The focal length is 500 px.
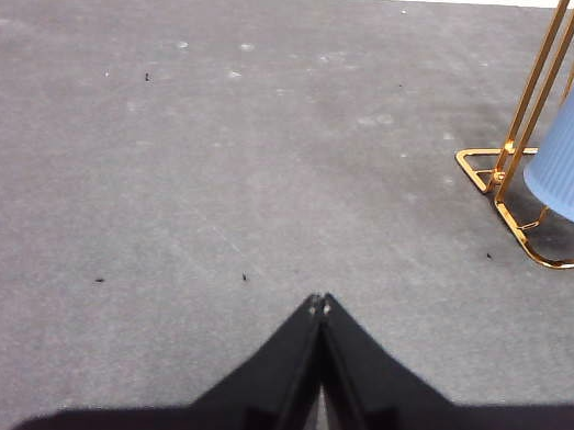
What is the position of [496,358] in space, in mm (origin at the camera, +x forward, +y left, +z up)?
(236, -101, -69)

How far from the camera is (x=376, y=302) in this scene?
0.850 ft

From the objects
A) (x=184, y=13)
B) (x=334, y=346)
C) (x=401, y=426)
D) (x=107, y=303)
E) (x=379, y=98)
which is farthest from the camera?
(x=184, y=13)

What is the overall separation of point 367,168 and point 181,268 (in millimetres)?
155

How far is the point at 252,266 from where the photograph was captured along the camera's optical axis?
27.5cm

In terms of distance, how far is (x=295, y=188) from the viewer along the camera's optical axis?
33.3cm

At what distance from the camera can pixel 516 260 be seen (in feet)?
0.949

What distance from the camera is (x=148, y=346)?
0.233 meters

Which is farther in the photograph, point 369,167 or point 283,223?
point 369,167

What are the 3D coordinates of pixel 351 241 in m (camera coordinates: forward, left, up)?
(0.295, -0.039, -0.016)

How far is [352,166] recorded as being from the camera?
0.357 meters

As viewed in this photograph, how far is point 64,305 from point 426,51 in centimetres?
45.6

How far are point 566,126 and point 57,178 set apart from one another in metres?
0.299

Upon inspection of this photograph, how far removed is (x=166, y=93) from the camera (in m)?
0.423

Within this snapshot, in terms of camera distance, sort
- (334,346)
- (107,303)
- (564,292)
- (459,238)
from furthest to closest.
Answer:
(459,238), (564,292), (107,303), (334,346)

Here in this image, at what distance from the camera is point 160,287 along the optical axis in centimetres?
26.0

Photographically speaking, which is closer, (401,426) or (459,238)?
(401,426)

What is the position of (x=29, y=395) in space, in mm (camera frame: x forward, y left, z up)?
(212, 105, -74)

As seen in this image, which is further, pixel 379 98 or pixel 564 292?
pixel 379 98

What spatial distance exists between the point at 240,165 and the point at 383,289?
14.0cm

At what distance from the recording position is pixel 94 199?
1.021 ft

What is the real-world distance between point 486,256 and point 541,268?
32 millimetres

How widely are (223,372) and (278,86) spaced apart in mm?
295
